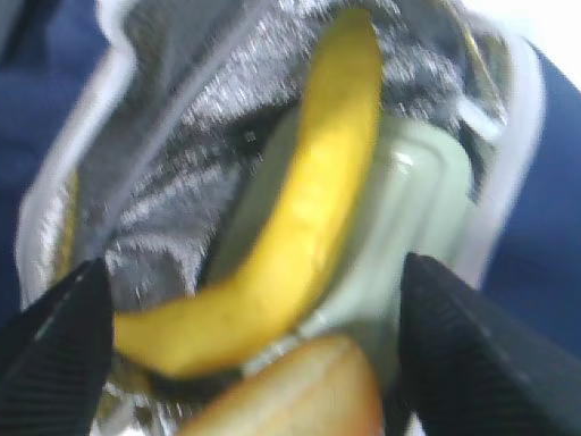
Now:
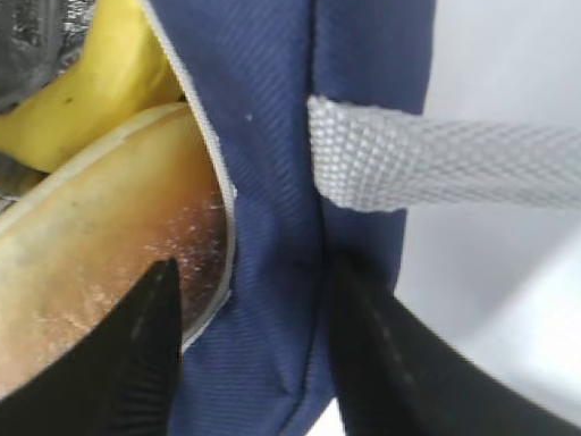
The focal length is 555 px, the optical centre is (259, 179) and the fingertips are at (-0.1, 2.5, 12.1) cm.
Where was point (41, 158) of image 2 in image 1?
[178, 367]
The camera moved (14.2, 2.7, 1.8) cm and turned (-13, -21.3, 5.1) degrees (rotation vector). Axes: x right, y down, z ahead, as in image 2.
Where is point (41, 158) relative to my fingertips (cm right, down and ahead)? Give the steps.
In image 1: (178, 367)
Lens distortion: small
Corrected for the turn = (178, 367) rotated by (13, 21.3, -5.1) degrees = (398, 233)
Disparity in x = 398 - 41 = 357 px
Pixels from centre = 398 - 259 = 139 px
Depth = (focal length × move right - pixels from centre × move ahead) / disparity = (555 × 14.2 - 139 × 1.8) / 357 = (7881 - 250.2) / 357 = 7630.8 / 357 = 21.4 cm
Right of the camera = (x - centre x) × depth / focal length = (41 - 259) × 21.4 / 555 = -8.4 cm
Down from the camera = (y - centre y) × depth / focal length = (158 - 179) × 21.4 / 555 = -0.8 cm
From the fingertips = (right, down, depth) - fingertips = (-8.4, -0.8, 21.4) - (-0.1, 2.5, 12.1) = (-8.3, -3.3, 9.3) cm
Is that point where the fingertips would close? no
